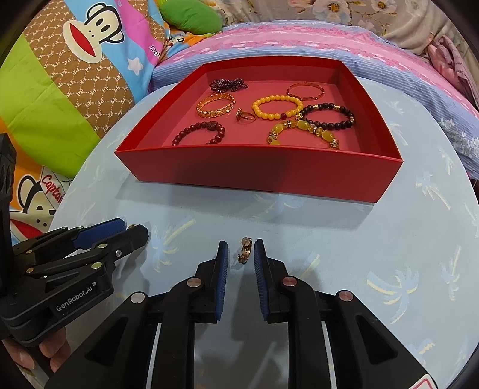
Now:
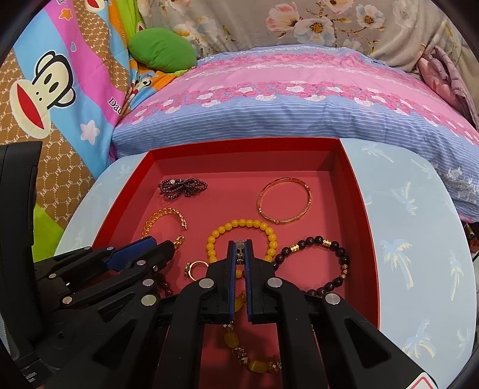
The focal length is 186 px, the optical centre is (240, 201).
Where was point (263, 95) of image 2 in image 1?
[286, 45]
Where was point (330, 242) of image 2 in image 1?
[339, 106]
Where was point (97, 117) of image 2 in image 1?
[141, 56]
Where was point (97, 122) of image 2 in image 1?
[141, 60]
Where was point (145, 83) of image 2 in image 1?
[178, 39]
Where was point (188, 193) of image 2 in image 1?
[233, 89]
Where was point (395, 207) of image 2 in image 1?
[386, 107]
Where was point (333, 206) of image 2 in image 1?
[339, 97]
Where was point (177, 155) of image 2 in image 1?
[226, 66]
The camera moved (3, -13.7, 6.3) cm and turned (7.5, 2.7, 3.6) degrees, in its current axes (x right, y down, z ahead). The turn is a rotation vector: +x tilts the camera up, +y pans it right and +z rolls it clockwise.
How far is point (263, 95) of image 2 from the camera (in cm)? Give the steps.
Same point in image 1: (286, 45)
Lens distortion: too large to triangulate
Depth by eye ~ 31.2 cm
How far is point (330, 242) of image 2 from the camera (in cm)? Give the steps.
Same point in image 1: (339, 106)
Lens distortion: too large to triangulate
Depth by eye ~ 14.5 cm
